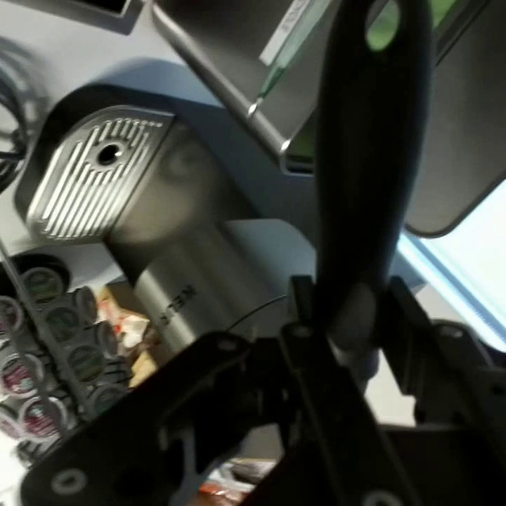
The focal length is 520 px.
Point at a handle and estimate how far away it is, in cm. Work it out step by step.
Position in the image: (376, 81)
Opposite edges: (316, 159), (418, 168)
Size in the image = sqrt((418 - 316)**2 + (168 - 159)**2) = 102 px
True size ~ 2.8 cm
Distance from the camera = focal length * true size / size in the image = 520 * 2.8 / 102 = 14.3 cm
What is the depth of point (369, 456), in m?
0.08
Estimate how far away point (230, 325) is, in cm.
42.0
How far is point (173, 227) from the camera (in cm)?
62.3
